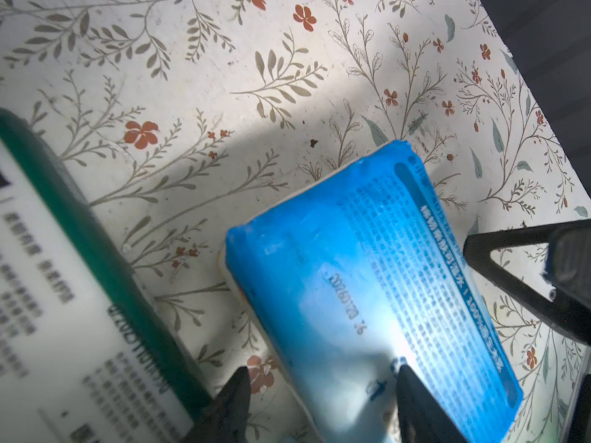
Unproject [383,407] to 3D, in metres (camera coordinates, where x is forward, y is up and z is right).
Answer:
(0.086, -0.057, 0.029)

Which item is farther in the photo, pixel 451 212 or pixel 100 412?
pixel 451 212

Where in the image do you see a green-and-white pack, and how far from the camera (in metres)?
(16, 278), 0.074 metres

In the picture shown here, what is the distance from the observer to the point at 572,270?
0.064m

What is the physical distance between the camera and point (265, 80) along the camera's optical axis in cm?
16.7

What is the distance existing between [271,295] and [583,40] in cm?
40.0

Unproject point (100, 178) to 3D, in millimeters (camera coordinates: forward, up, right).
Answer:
(131, 18, -86)

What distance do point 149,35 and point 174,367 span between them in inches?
5.86

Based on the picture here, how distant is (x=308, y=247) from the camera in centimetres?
8.6

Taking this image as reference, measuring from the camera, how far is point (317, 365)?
0.083m

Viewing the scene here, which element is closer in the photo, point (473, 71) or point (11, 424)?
point (11, 424)

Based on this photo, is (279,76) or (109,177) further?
(279,76)

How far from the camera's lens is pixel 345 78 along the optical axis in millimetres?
188

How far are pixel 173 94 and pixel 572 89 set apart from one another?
40.6 cm

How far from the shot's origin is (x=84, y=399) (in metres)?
0.073

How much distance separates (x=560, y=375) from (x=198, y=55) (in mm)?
375

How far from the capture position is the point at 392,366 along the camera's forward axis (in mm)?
88

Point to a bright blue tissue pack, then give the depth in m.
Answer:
[374, 278], 0.090 m

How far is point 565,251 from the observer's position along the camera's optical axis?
65mm
